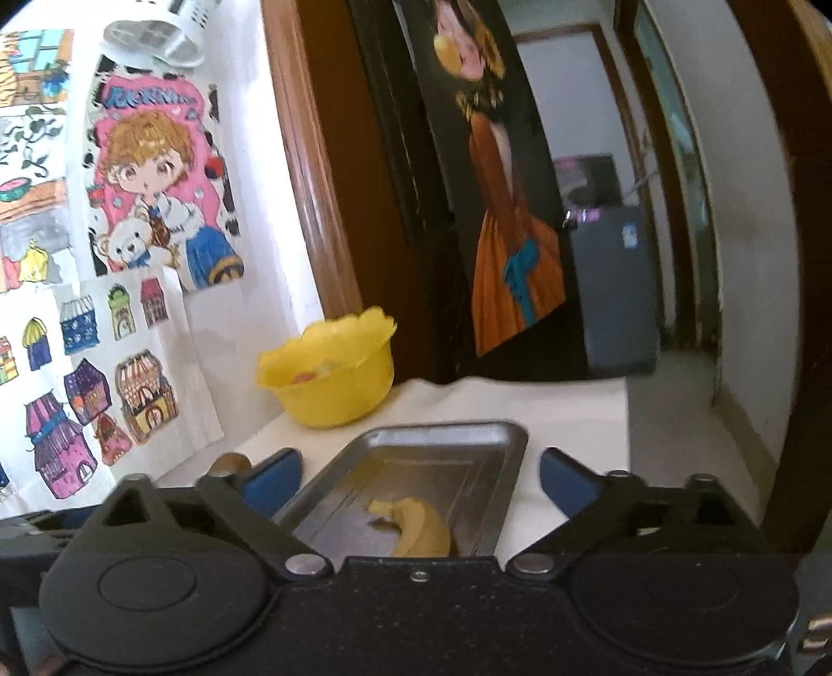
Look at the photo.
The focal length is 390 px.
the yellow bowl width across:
166 millimeters
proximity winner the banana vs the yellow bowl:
the banana
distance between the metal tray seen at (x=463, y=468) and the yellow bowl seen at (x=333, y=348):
335 millimeters
